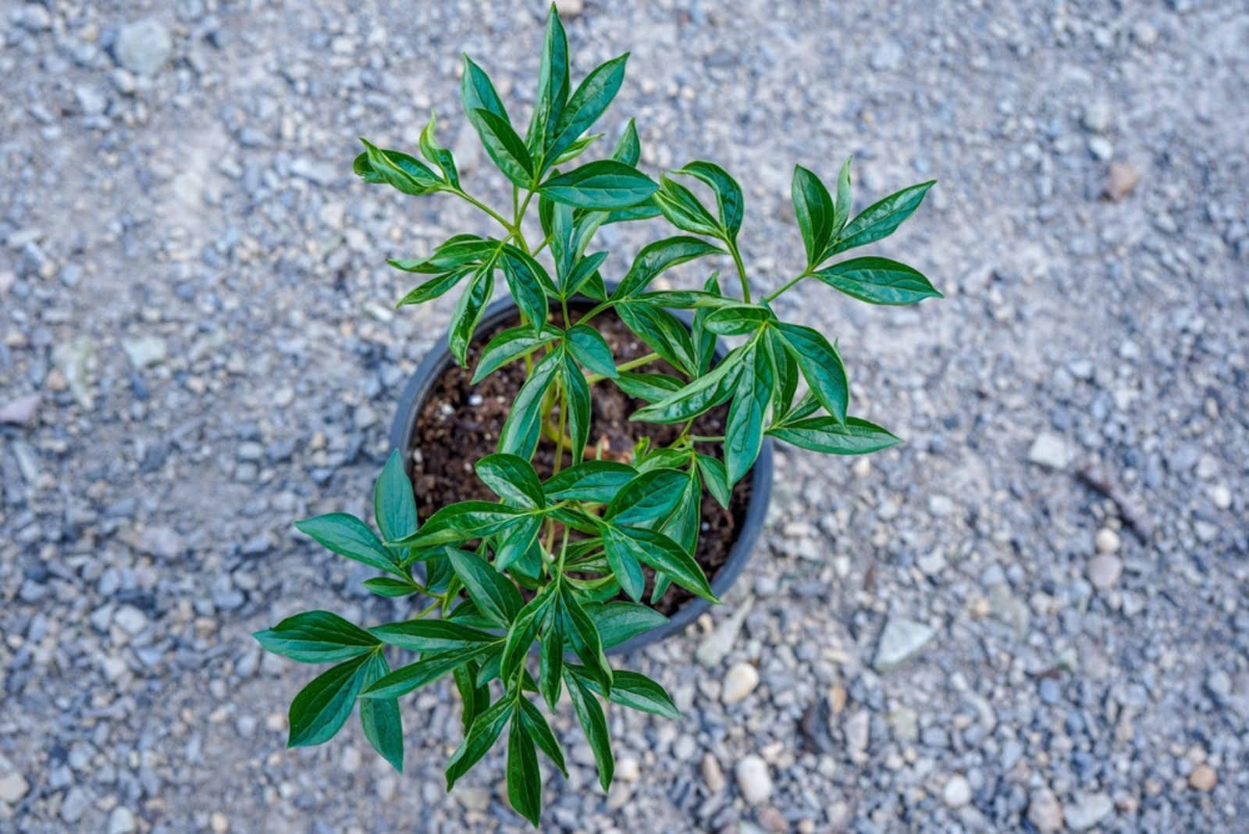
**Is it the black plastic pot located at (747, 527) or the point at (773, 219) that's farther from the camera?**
point at (773, 219)

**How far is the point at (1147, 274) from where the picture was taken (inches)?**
48.2

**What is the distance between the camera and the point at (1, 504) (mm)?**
1088

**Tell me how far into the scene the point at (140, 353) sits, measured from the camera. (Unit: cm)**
112.9

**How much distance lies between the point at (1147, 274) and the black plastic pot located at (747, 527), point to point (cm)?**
46.5

